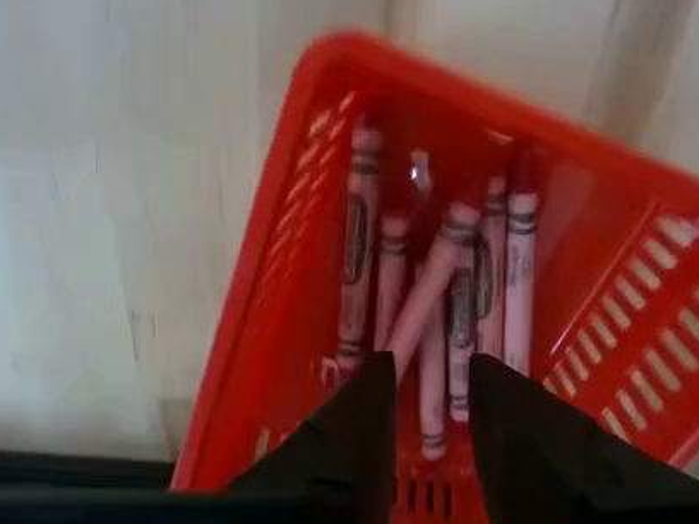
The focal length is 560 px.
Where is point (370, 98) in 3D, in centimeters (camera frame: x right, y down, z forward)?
(0.6, -4.2, 14.4)

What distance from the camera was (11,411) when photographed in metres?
0.211

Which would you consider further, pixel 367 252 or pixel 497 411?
pixel 367 252

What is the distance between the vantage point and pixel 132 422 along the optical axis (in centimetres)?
21.0

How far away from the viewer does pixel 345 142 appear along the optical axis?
0.149 meters

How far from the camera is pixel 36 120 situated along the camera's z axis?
157mm

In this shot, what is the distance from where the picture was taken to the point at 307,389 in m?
0.185

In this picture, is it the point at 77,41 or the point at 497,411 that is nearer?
the point at 497,411

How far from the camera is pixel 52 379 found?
0.202 metres

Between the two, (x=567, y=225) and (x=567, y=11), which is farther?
(x=567, y=225)

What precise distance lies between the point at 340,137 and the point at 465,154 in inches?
1.34

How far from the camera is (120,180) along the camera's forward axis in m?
0.164

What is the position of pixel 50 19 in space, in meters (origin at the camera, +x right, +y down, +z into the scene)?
(-0.074, -0.060, 0.144)

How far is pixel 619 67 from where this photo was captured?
13.9 cm

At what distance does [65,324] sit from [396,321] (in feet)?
0.368

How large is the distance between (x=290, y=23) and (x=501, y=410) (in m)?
0.108

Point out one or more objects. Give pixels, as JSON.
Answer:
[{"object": "red mesh basket", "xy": [687, 310]}]
